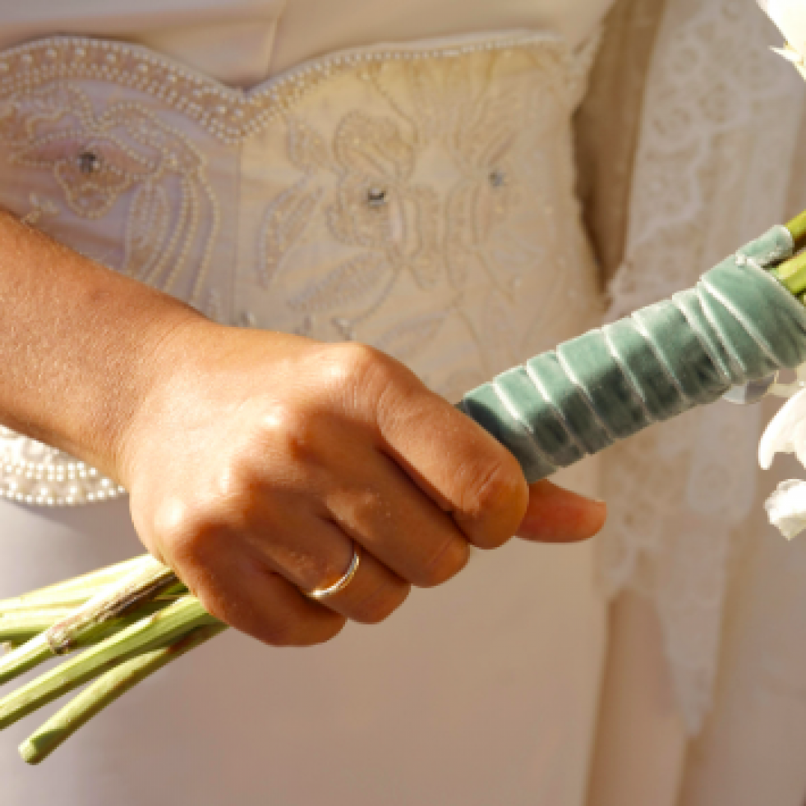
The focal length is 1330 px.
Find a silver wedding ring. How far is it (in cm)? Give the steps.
Position in the image: (338, 582)
Opposite edges: (316, 600), (360, 559)
Span in pixels = √((360 - 316)² + (600 - 559)²) = 60 px
Physical span ≈ 1.7 cm
Distance from the camera = focal length × physical span / span in pixels = 1330 × 1.7 / 60 = 37.7 cm
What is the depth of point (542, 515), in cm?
42.2
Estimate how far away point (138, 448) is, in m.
0.396
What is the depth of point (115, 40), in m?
0.495
